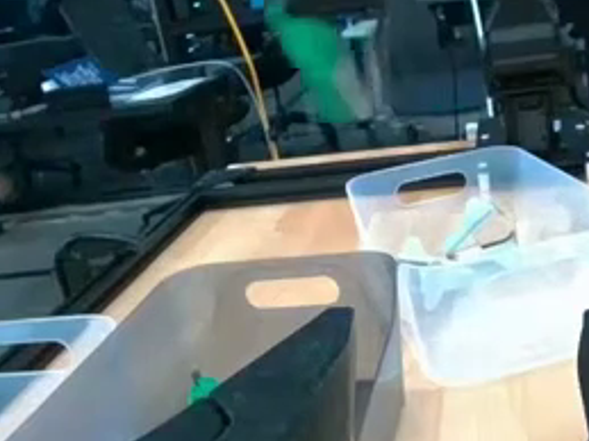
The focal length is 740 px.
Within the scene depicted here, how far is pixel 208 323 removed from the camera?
1.589ft

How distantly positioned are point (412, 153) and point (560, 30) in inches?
10.05

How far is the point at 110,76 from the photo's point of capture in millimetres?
2527

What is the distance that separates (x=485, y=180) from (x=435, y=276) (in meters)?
0.255

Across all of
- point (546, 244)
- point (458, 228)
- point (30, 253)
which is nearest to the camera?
point (546, 244)

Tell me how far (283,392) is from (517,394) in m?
0.373

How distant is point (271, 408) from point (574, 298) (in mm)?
386

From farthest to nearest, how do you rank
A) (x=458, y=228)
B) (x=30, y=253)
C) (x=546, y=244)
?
(x=30, y=253), (x=458, y=228), (x=546, y=244)

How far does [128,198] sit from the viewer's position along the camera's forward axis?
3.755 meters

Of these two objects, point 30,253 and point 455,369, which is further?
point 30,253

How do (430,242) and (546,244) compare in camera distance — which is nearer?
(546,244)

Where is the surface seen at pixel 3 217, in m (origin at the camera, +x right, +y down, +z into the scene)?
(-1.500, -0.019, 4.093)

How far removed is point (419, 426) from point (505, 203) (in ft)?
0.914

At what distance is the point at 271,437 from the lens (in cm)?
6.9

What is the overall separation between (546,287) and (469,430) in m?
0.093

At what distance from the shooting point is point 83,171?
3800mm

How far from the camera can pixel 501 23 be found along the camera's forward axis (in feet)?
2.188

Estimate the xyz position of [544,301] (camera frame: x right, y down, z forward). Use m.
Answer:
(0.147, 0.048, 0.418)

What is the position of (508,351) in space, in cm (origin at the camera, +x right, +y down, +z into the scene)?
(12.8, 7.8, 42.9)

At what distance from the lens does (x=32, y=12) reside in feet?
12.812

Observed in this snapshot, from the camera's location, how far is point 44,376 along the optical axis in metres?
0.458

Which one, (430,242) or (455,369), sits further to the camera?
(430,242)

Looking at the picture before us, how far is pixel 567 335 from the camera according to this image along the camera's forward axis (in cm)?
43.1
